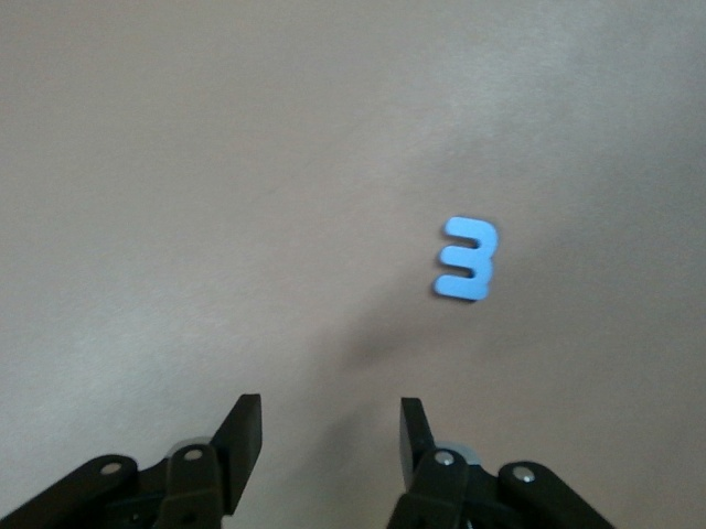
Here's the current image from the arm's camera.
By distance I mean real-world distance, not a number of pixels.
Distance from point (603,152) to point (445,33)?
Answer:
Around 3.7 in.
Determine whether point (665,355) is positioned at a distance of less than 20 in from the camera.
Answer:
Yes.
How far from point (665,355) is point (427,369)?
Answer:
Around 4.6 in.
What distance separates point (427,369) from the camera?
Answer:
Around 8.2 in.
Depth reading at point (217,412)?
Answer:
Around 8.4 in.
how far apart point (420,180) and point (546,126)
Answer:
Around 2.6 in.
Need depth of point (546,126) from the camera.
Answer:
Around 8.0 in.
